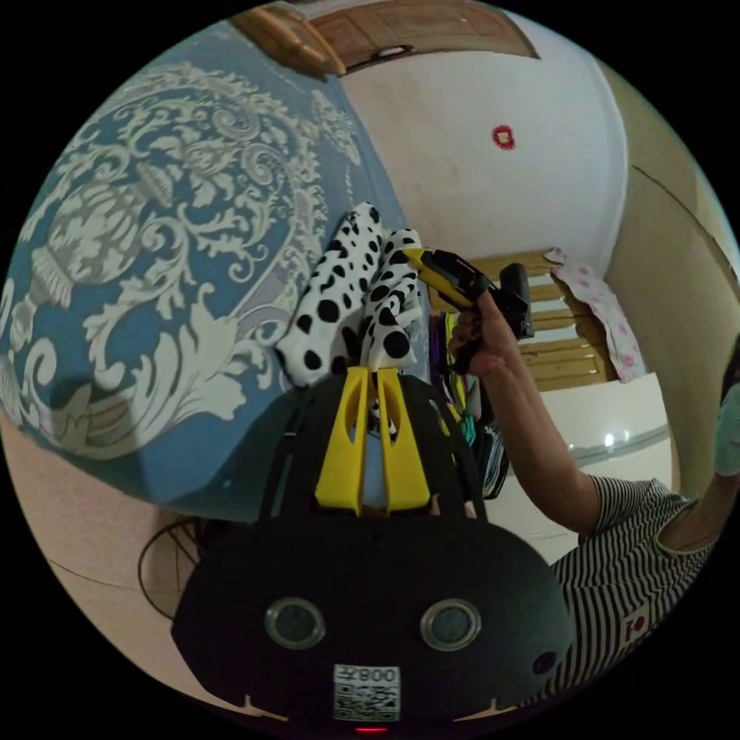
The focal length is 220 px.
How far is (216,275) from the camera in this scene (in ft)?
0.36

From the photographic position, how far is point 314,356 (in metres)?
0.17

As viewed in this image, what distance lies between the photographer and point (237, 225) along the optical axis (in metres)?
0.12

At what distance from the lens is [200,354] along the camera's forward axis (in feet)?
0.33

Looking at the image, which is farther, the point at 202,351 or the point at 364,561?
the point at 202,351

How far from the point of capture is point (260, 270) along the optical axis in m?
0.14

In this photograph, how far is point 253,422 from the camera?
0.13m

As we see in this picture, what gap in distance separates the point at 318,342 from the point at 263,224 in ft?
0.39

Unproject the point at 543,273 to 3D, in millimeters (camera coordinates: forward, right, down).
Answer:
(1615, 1683, -1021)

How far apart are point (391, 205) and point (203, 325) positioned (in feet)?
2.29

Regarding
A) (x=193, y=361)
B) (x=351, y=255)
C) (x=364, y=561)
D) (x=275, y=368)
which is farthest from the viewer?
(x=351, y=255)

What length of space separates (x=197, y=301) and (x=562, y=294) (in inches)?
96.09

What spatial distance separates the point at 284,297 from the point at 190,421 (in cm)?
12.3

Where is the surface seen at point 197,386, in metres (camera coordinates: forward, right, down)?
(0.097, -0.099, 0.006)

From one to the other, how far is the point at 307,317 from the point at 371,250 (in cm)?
17.2

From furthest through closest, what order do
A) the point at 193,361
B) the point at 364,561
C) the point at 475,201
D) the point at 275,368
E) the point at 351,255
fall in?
the point at 475,201 → the point at 351,255 → the point at 275,368 → the point at 193,361 → the point at 364,561

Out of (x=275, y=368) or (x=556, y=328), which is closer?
(x=275, y=368)

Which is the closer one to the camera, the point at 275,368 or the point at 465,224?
the point at 275,368

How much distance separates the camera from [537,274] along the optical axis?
1.64 meters

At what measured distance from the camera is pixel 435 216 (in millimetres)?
1600

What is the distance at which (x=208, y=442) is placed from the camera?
0.10 metres

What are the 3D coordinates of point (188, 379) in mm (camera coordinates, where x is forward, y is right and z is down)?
(92, -101, 2)

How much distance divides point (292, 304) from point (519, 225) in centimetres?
238.7
